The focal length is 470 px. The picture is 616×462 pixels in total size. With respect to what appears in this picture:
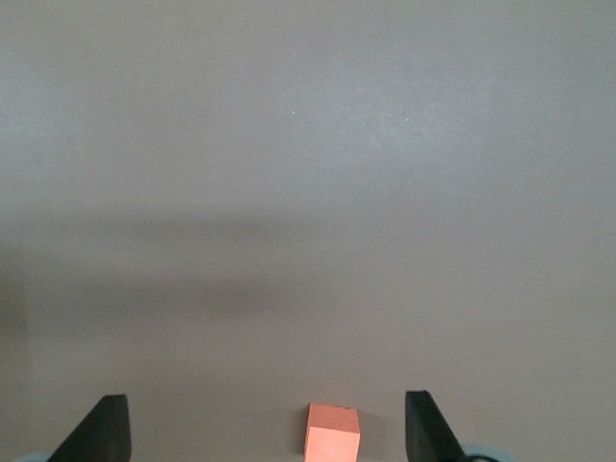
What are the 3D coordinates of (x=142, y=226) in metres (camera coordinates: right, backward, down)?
(-0.208, -0.585, -0.006)

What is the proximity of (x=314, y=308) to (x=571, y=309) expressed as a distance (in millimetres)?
326

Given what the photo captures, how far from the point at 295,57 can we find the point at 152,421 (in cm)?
50.5

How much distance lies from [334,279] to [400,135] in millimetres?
195

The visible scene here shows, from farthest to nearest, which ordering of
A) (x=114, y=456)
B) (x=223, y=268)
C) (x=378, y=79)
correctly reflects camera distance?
(x=223, y=268) > (x=378, y=79) > (x=114, y=456)

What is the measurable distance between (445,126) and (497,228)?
0.465 ft

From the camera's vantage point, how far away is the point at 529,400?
0.617m

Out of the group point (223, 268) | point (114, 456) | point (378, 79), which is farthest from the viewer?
point (223, 268)

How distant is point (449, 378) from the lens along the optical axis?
0.613 m

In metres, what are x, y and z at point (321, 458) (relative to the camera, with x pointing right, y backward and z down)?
(0.017, -0.572, 0.278)

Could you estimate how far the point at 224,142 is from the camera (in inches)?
22.40

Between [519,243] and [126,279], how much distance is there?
1.631ft

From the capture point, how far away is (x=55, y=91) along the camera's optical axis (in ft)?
1.840

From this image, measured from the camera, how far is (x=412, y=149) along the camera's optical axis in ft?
1.866

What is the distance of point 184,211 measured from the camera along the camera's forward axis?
1.909ft

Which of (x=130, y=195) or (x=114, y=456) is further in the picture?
(x=130, y=195)

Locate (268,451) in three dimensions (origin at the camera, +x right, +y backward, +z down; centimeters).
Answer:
(-5.3, -63.0, 29.7)

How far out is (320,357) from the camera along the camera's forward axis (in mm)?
609

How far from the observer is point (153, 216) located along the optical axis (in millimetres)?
583

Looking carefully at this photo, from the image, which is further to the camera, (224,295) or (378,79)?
(224,295)

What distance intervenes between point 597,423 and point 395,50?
1.798 feet

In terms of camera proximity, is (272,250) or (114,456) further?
(272,250)

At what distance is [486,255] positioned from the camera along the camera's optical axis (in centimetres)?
58.8
